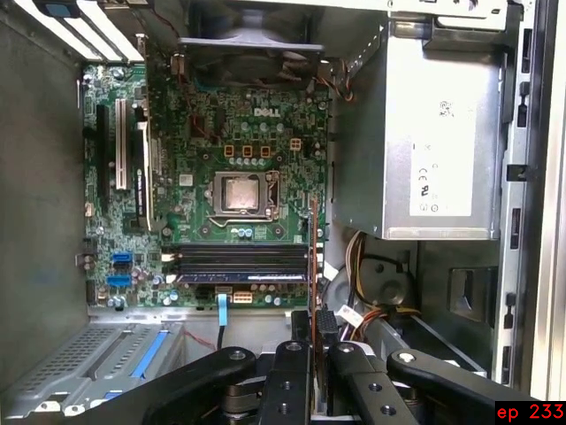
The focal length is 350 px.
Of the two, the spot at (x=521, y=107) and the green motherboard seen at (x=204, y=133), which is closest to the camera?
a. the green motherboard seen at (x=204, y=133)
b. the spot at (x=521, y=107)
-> b
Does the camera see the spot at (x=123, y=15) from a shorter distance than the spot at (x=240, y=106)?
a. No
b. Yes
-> b
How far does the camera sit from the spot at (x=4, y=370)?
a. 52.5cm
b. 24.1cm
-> b
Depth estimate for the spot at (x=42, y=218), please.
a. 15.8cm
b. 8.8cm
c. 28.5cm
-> c
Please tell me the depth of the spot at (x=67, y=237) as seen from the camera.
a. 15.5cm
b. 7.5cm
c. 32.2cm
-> c
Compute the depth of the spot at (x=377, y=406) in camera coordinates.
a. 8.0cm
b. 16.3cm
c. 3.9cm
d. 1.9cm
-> a
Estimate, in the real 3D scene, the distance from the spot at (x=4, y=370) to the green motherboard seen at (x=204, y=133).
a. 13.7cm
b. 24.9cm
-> b
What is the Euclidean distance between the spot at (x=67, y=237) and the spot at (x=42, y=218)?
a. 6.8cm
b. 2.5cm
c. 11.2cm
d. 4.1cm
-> d
